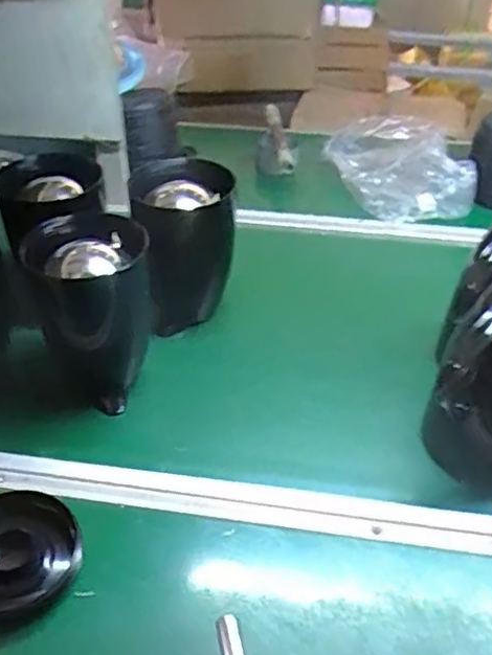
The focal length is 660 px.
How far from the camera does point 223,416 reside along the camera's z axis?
2.438 feet

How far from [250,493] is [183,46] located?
4.026ft

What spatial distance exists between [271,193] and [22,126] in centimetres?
48.6

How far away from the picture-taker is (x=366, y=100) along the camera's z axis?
6.417ft

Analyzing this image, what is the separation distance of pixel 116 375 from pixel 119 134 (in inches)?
19.53

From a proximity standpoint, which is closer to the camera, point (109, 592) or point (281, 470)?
point (109, 592)

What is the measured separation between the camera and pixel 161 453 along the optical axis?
2.293 feet

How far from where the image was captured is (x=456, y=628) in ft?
1.84

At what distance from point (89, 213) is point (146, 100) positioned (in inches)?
17.07

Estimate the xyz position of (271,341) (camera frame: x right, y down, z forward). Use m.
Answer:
(0.033, 0.018, 0.849)

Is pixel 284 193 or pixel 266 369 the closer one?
pixel 266 369

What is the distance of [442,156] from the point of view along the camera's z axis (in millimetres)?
1089

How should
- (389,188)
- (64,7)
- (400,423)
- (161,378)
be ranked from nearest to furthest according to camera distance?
(400,423), (161,378), (64,7), (389,188)

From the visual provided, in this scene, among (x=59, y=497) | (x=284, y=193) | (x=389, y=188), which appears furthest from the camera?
(x=284, y=193)

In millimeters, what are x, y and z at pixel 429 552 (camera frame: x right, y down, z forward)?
(173, 212, 617)

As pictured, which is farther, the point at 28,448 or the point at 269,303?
the point at 269,303

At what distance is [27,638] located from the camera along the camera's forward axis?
1.762 ft

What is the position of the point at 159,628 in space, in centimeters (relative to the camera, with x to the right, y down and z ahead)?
(-7.3, 25.4, 54.5)

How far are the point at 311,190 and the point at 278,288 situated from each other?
408 millimetres

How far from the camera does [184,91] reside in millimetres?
1689

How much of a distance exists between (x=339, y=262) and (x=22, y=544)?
2.049 ft

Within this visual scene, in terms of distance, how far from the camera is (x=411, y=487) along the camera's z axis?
2.255ft

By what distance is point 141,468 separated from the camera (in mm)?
685
